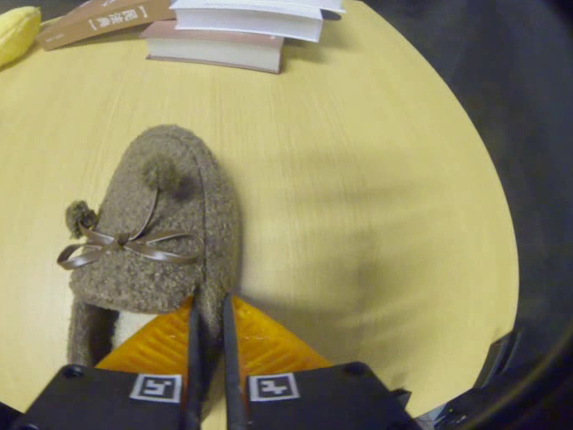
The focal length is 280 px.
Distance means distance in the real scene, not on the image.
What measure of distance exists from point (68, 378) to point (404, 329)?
0.232m

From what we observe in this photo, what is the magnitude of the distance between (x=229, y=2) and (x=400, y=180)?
0.940 ft

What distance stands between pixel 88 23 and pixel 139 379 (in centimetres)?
45.8

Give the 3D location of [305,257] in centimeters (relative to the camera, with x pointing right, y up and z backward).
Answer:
(1.5, -3.7, -21.4)

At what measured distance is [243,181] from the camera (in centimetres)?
23.0

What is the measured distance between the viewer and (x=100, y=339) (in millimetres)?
128

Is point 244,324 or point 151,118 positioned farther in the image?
point 151,118

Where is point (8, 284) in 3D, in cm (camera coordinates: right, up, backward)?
(-25.1, -8.7, -15.7)

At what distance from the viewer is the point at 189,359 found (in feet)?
0.284

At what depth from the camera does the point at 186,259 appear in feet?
0.440

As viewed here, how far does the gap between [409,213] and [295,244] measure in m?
0.114

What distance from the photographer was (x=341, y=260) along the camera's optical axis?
0.714ft

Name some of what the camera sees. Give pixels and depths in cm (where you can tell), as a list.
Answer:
- brown shoe [163,218]: 14.6 cm
- pale wooden table [371,218]: 23.5 cm
- yellow toy [2,37]
- brown booklet [116,12]: 21.7 cm

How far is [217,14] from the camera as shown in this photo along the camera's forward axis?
22.3 cm

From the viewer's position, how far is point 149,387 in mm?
61

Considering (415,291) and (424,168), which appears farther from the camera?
(424,168)

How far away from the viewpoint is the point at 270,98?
0.263m

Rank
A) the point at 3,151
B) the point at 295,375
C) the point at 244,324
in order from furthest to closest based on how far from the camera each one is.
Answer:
the point at 3,151 > the point at 244,324 > the point at 295,375
